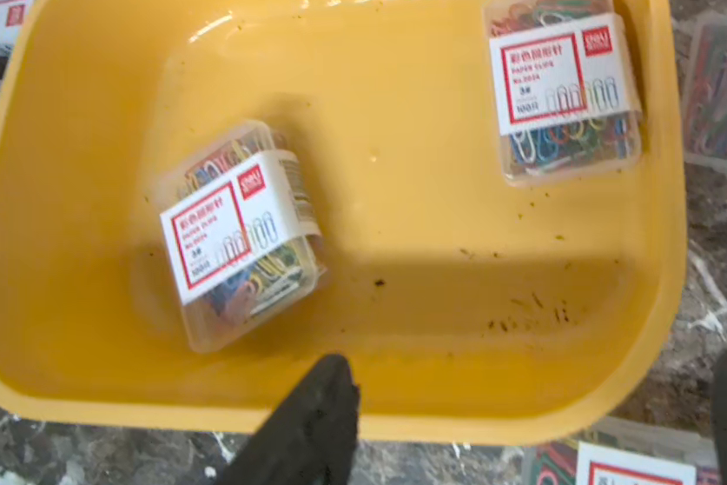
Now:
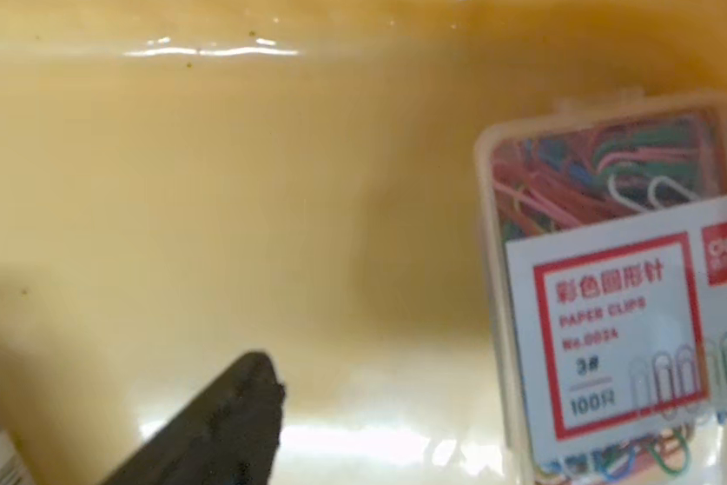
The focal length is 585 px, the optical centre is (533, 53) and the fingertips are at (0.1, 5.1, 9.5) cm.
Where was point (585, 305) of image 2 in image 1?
[524, 64]
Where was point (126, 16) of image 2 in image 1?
out of view
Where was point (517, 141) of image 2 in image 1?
[502, 7]
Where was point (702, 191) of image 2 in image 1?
[584, 17]
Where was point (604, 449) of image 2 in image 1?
[536, 131]
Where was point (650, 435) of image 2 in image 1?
[556, 125]
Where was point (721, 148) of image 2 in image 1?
[597, 0]
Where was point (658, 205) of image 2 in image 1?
[563, 23]
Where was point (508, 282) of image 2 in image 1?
[491, 57]
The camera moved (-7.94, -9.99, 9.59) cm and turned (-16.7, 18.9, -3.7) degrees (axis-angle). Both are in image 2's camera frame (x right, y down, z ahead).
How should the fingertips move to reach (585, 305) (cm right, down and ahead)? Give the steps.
In image 1: (524, 64)
Lens distortion: small
Corrected for the turn = (524, 64) rotated by (16.7, -18.9, 3.7) degrees = (322, -125)
Parallax in y = -125 - 305 = -430 px
Pixels from centre = -125 - 53 = -178 px
Depth = (focal length · move down - pixels from centre · move ahead) / parallax = (585 · (-9.99) - (-178) · 9.59) / (-430) = (-5844.15 - (-1707.02)) / (-430) = -4137.13 / (-430) = 9.6 cm
Right of the camera ≈ 0.9 cm
Down from the camera ≈ 3.9 cm
Offset = (right, down, depth) - fingertips = (0.9, 3.9, 9.6) - (0.1, 5.1, 9.5) = (0.8, -1.2, 0.1) cm
Between the fingers? maybe
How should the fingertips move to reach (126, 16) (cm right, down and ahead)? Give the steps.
In image 1: out of view, so can't triangulate
Depth by eye ≈ 10.9 cm
Right of the camera = (x - centre x) · depth / focal length = (126 - 533) · 10.9 / 585 = -7.6 cm
Down from the camera = (y - centre y) · depth / focal length = (16 - 53) · 10.9 / 585 = -0.7 cm
Offset = (right, down, depth) - fingertips = (-7.6, -0.7, 10.9) - (0.1, 5.1, 9.5) = (-7.7, -5.8, 1.4) cm
Between the fingers? no
